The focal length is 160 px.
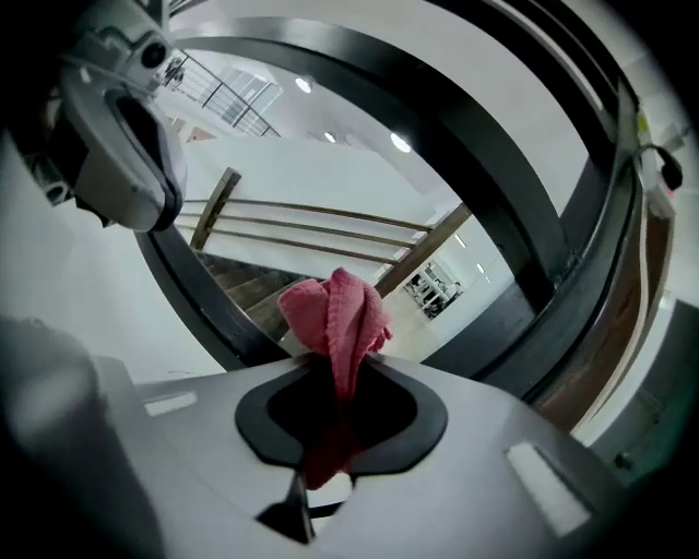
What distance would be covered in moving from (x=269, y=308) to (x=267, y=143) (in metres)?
1.553

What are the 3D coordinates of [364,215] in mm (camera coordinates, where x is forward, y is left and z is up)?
(1231, -130, 456)

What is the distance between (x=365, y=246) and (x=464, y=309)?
2.064m

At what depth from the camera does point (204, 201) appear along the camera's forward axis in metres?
1.403

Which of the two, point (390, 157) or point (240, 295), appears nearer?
point (240, 295)

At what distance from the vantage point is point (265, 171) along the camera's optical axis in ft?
4.260

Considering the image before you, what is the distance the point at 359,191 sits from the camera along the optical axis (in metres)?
1.233

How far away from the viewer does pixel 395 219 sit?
3.959 feet

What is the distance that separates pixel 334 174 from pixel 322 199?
23.4cm

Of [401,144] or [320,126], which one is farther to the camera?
[320,126]

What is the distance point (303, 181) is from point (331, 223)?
45.2cm

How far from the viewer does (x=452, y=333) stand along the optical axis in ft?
7.548

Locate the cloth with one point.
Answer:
(333, 317)

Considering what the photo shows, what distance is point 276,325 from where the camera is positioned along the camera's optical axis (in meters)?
0.750

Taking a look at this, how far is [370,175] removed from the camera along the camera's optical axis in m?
1.199

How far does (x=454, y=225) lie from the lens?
1089 mm

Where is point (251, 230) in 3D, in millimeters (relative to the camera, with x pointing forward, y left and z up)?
(1406, 908, 412)
